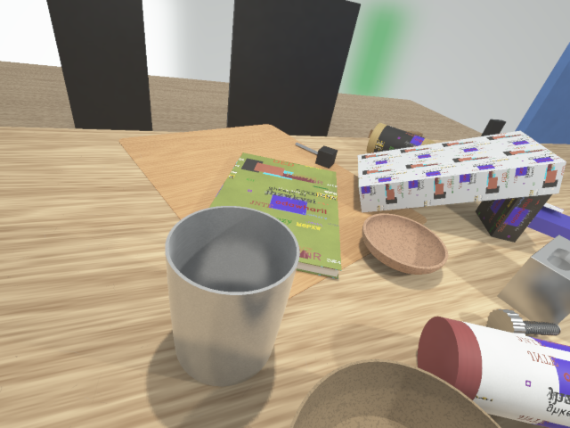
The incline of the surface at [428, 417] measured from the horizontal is 60 degrees.
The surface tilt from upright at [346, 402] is 32 degrees.
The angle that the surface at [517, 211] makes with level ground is 90 degrees.
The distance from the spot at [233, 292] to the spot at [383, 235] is 8.0 inches.
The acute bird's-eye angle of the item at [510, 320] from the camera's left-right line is 3 degrees.
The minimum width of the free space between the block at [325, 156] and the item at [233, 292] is 11.1 inches.
